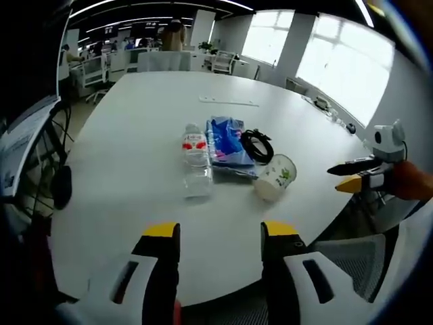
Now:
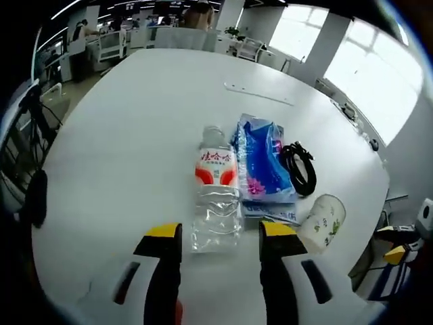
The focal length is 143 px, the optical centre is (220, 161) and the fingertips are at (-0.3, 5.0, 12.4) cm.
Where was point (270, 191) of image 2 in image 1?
[233, 157]
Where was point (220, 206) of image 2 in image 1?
[199, 166]
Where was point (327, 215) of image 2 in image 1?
[275, 165]
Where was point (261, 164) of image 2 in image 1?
[224, 143]
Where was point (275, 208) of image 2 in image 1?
[238, 168]
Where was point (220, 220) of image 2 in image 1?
[200, 175]
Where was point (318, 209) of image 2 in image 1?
[269, 164]
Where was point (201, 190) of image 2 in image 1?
[187, 157]
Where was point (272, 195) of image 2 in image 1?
[233, 157]
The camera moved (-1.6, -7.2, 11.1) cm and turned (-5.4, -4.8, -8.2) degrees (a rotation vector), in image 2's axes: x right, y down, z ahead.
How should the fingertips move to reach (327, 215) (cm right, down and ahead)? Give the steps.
Same point in image 1: (275, 165)
Lens distortion: too large to triangulate
Depth by eye ≈ 14.1 cm
Right of the camera ≈ 14.4 cm
Down from the camera ≈ 7.2 cm
From the fingertips = (right, down, depth) − fingertips = (14.4, 7.2, 14.1) − (-0.3, 5.0, 12.4) = (14.7, 2.2, 1.7) cm
Would the fingertips close on that exact spot? no
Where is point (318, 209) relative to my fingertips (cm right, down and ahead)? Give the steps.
Same point in image 1: (269, 164)
Lens distortion: too large to triangulate
Depth by eye ≈ 15.7 cm
Right of the camera ≈ 13.7 cm
Down from the camera ≈ 6.7 cm
From the fingertips = (right, down, depth) − fingertips = (13.7, 6.7, 15.7) − (-0.3, 5.0, 12.4) = (14.0, 1.7, 3.3) cm
Would the fingertips close on that exact spot? no
